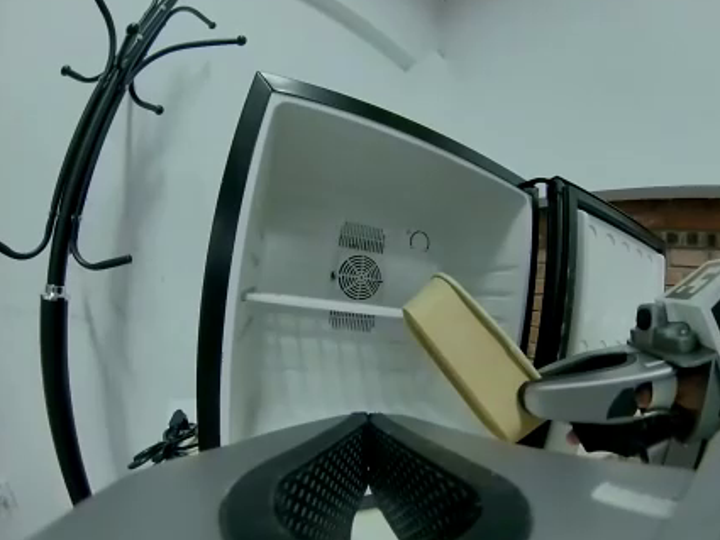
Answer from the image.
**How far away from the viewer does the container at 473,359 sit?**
approximately 18.0 centimeters

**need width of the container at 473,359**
approximately 5.4 centimeters

